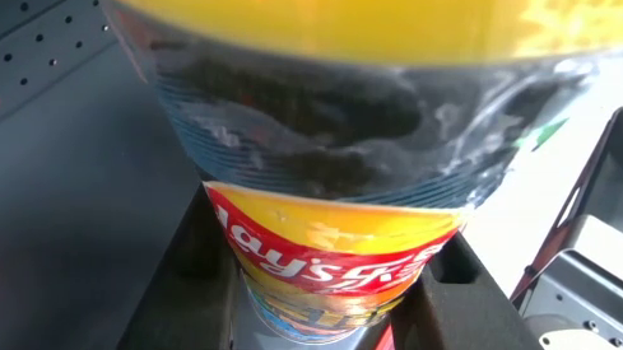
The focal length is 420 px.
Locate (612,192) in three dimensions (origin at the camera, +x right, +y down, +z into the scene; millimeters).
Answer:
(339, 20, 506)

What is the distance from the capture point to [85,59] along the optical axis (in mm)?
316

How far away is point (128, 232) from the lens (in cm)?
25.8

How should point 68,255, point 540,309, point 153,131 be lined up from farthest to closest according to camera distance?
1. point 540,309
2. point 153,131
3. point 68,255

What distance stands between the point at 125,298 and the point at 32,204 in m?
0.090

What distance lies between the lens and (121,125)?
29.6cm

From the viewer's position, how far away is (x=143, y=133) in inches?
11.64

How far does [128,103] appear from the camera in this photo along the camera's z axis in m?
0.305

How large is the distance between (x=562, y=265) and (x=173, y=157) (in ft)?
1.322

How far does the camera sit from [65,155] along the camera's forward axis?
0.905 feet

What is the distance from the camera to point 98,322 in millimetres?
229

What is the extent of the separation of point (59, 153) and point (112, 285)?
0.105m

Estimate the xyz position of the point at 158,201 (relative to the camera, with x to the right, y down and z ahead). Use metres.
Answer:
(-0.102, 0.017, 0.271)

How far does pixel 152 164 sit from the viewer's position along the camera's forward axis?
0.284 meters

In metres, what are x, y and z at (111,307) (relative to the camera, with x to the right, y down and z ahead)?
(-0.116, 0.077, 0.234)

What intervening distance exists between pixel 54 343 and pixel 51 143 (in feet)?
0.447

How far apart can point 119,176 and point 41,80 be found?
0.098 m

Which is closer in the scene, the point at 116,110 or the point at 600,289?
the point at 116,110

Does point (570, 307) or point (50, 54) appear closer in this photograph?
point (50, 54)

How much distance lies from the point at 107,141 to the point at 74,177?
34mm

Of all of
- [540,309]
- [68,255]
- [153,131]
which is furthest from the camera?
[540,309]

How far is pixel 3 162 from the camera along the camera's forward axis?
10.46 inches

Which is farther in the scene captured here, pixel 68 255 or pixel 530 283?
pixel 530 283
